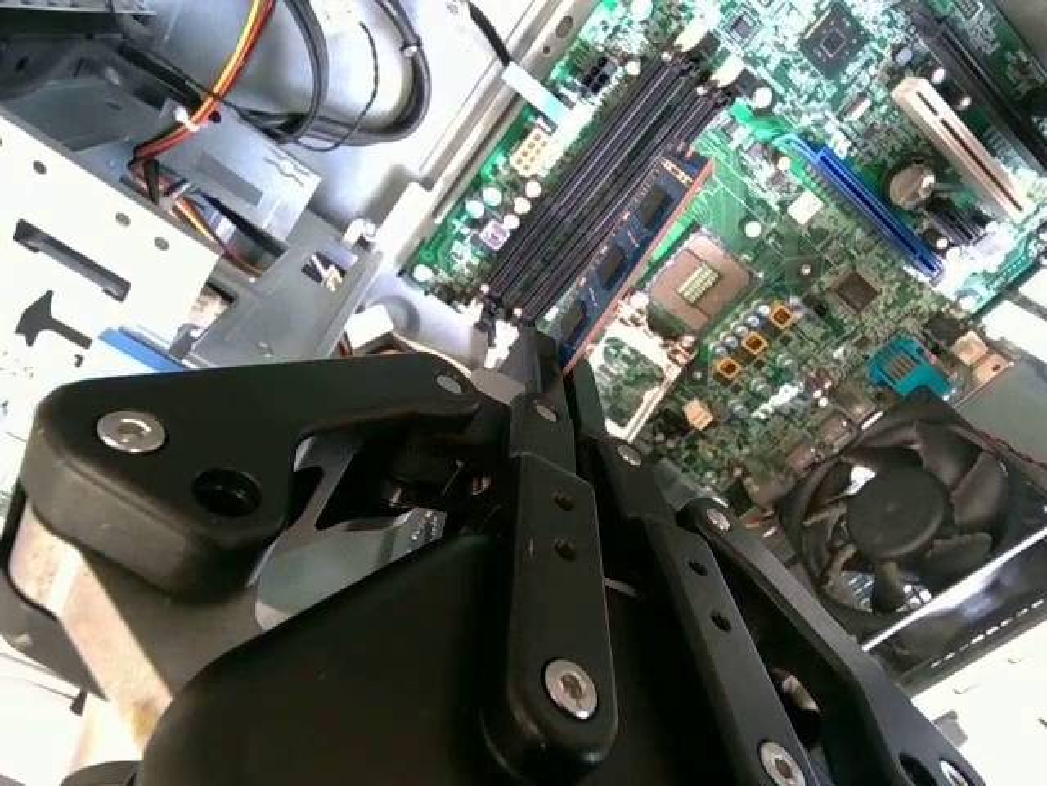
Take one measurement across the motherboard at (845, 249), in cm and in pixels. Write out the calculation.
Real span ≈ 25.2 cm
Endpoints: (572, 47), (1003, 366)
Span in the image = √((1003 - 572)² + (366 - 47)²) = 536 px
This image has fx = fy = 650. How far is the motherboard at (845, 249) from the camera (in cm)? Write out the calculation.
Distance from the camera = focal length · real span / span in the image = 650 · 25.2 / 536 = 30.6 cm
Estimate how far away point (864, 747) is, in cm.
7.9
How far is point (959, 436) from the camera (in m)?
0.267
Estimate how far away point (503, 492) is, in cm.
9.5
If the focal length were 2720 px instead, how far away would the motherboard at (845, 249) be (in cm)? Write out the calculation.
Distance from the camera = focal length · real span / span in the image = 2720 · 25.2 / 536 = 127.9 cm
